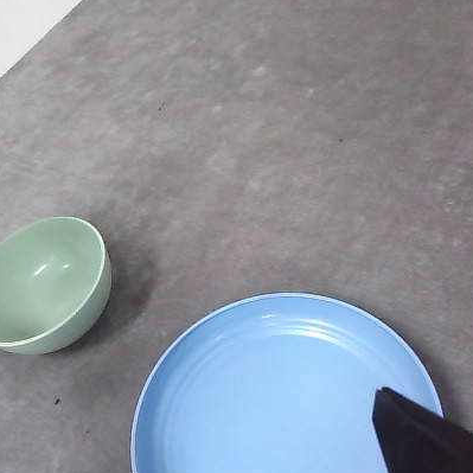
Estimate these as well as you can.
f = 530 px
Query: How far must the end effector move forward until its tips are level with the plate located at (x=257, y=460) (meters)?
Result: approx. 0.183 m
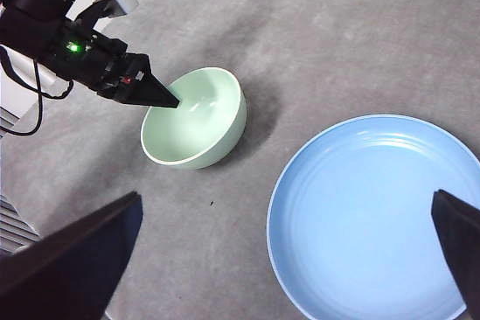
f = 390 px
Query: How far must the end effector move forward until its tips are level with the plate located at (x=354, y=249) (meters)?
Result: approx. 0.177 m
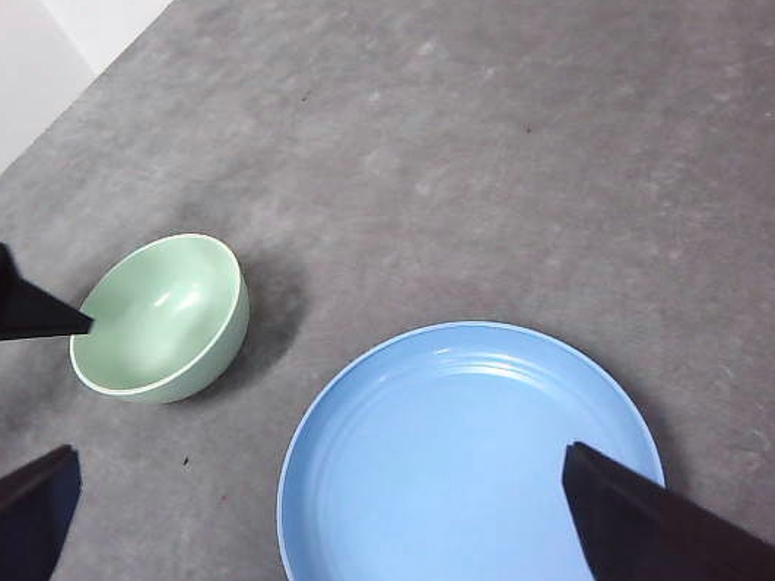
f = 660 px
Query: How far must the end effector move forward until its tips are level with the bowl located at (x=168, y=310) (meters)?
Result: approx. 0.392 m
